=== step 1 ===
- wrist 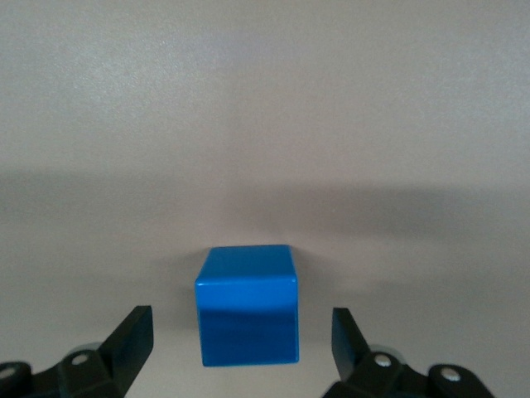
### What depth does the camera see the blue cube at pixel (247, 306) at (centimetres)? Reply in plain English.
Roughly 16.0 cm from the viewpoint.

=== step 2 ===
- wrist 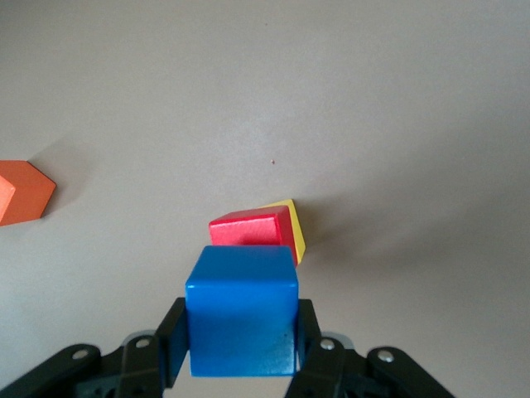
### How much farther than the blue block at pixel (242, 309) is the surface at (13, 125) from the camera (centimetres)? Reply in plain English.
About 21.0 cm further away.

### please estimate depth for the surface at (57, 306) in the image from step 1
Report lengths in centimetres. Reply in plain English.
The depth is 21.3 cm.

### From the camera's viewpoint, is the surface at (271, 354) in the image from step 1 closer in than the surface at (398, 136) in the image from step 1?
yes

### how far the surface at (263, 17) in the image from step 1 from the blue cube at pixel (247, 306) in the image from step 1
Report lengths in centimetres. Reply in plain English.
My estimate is 15.5 cm.

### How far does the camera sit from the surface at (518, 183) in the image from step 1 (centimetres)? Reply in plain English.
I'd estimate 19.4 cm.

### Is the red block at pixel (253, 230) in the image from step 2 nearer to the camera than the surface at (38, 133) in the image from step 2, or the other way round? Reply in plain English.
Closer: the red block at pixel (253, 230) in the image from step 2

